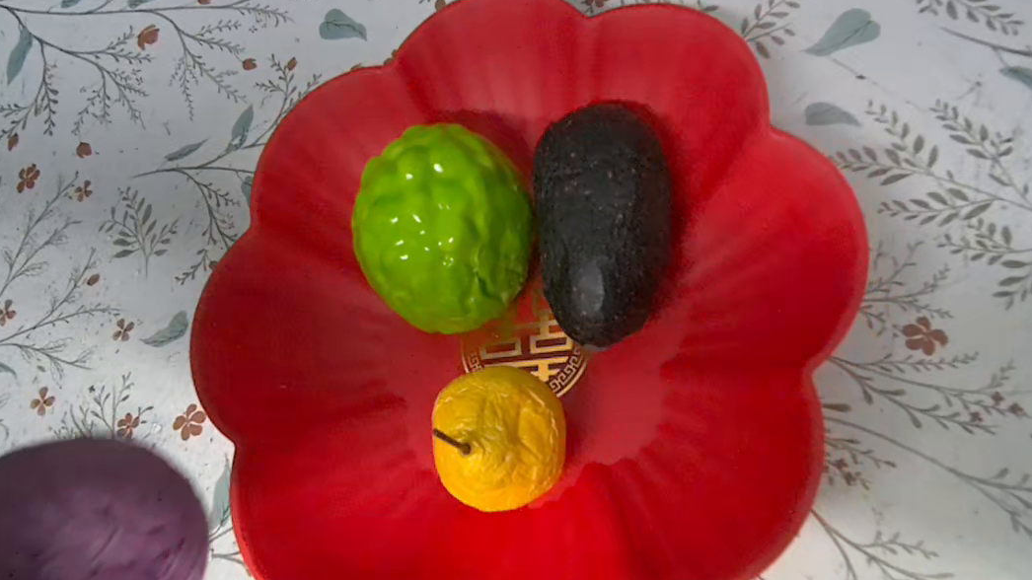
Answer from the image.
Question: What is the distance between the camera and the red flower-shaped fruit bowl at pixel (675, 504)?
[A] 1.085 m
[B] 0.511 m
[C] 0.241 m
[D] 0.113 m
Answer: C

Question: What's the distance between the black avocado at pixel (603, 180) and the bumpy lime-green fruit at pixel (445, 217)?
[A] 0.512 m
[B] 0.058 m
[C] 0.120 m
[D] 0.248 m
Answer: B

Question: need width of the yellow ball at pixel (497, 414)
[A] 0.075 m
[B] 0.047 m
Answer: B

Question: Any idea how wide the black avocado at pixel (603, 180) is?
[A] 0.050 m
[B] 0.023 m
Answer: A

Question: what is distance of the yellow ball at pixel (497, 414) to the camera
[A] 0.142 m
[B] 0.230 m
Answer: B

